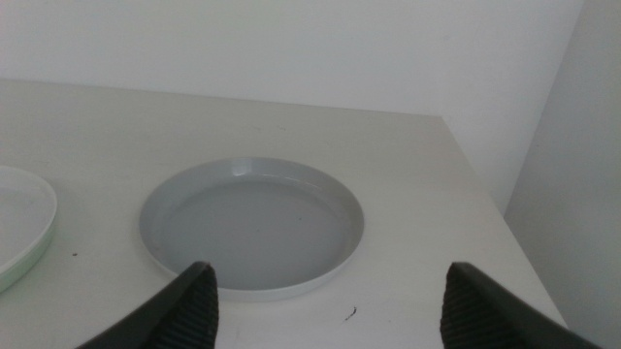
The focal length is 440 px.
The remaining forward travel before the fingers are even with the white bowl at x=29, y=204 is 25.4 centimetres.
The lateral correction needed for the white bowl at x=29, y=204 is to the left.
